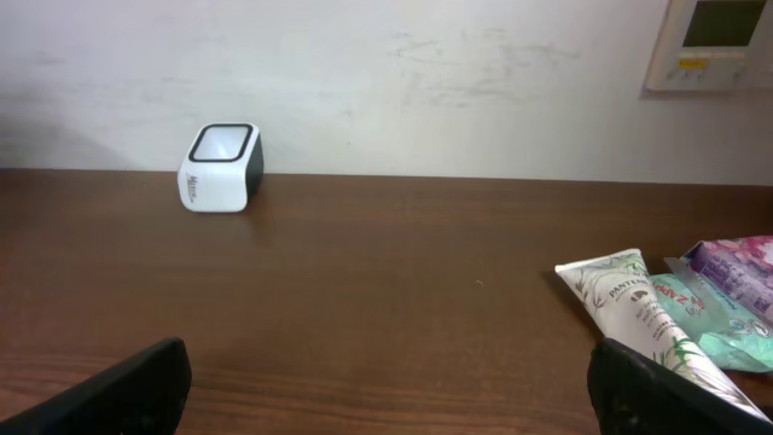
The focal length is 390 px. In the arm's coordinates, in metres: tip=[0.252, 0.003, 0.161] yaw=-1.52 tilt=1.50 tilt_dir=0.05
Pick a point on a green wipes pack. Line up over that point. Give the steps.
Green wipes pack: at (733, 337)
Spot straight below the gripper: below the image
Gap right in the image ~ 0.248 m
Gap up in the image ~ 0.137 m
Image right, in the arm's axes = (cos(yaw), sin(yaw)) = (cos(-1.52), sin(-1.52)) = (0.051, -0.999)
Image up, in the arm's axes = (-sin(yaw), cos(yaw)) = (0.999, 0.051)
Move = gap right * image right + gap up * image up = 0.248 * (0.051, -0.999) + 0.137 * (0.999, 0.051) = (0.150, -0.241) m
New position = tip + move = (0.252, 0.003) + (0.150, -0.241) = (0.402, -0.238) m
Distance to move = sqrt(0.150**2 + (-0.241)**2) = 0.284 m
Lined up before the move (within 0.02 m)? 0.284 >= 0.02, so no
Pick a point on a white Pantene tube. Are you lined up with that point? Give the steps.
White Pantene tube: at (608, 279)
Spot straight below the gripper: below the image
Gap right in the image ~ 0.191 m
Gap up in the image ~ 0.203 m
Image right, in the arm's axes = (cos(yaw), sin(yaw)) = (cos(-1.52), sin(-1.52)) = (0.051, -0.999)
Image up, in the arm's axes = (-sin(yaw), cos(yaw)) = (0.999, 0.051)
Move = gap right * image right + gap up * image up = 0.191 * (0.051, -0.999) + 0.203 * (0.999, 0.051) = (0.213, -0.180) m
New position = tip + move = (0.252, 0.003) + (0.213, -0.180) = (0.465, -0.177) m
Distance to move = sqrt(0.213**2 + (-0.180)**2) = 0.279 m
Lined up (within 0.02 m)? 0.279 >= 0.02, so no
